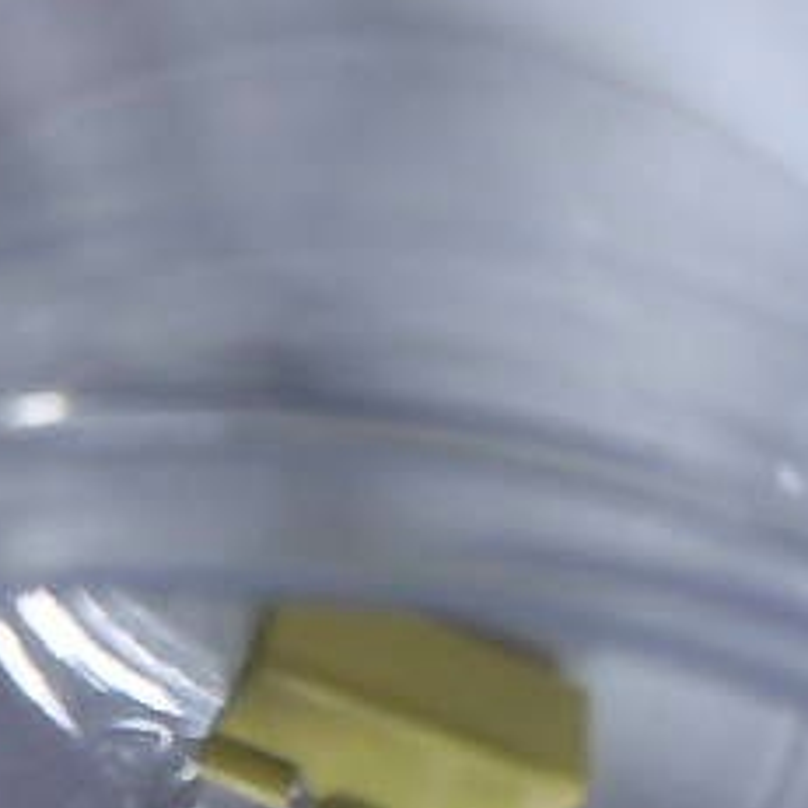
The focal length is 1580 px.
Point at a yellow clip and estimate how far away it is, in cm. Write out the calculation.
Pixel: (407, 743)
Endpoints: (240, 664), (580, 802)
Span in the image = sqrt((580 - 240)^2 + (802 - 664)^2) = 367 px
Real span ≈ 2.6 cm
Distance from the camera = focal length * real span / span in the image = 1580 * 2.6 / 367 = 11.2 cm
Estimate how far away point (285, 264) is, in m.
0.11
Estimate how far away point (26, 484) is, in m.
0.12
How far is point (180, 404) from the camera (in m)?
0.11
